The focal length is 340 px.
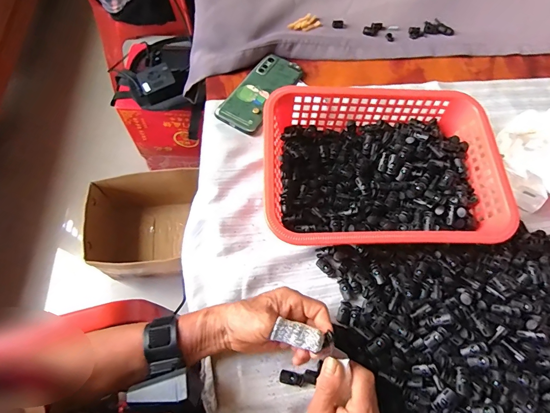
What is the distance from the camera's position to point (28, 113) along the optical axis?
3.250 ft

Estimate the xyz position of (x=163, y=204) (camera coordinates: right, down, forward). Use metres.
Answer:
(-0.307, -0.006, 0.945)

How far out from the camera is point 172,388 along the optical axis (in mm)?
332

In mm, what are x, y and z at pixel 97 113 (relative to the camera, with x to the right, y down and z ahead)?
(-578, -302, 1117)

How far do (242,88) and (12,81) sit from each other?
2.619ft

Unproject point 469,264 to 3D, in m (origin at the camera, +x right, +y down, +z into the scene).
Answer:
(0.246, 0.074, 0.435)

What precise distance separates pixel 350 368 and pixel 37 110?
1.110 meters

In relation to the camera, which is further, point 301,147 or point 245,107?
point 245,107

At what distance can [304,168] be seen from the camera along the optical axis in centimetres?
46.6

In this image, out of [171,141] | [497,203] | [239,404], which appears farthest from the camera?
[171,141]

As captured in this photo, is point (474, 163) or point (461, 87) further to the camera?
point (461, 87)

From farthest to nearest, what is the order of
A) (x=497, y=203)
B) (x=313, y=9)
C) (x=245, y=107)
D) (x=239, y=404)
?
(x=313, y=9), (x=245, y=107), (x=497, y=203), (x=239, y=404)

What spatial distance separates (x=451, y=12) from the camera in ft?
2.153

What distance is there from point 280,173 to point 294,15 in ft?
1.155

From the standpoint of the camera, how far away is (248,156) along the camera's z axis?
0.503 metres

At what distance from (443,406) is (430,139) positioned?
12.59 inches

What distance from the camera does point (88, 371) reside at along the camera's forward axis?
33.7 centimetres

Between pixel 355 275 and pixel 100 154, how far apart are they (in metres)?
1.004

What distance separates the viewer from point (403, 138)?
0.480 metres

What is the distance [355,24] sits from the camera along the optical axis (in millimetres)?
630

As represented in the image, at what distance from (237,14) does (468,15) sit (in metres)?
0.443

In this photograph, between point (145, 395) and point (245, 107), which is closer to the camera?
point (145, 395)

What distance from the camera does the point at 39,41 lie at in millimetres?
1033
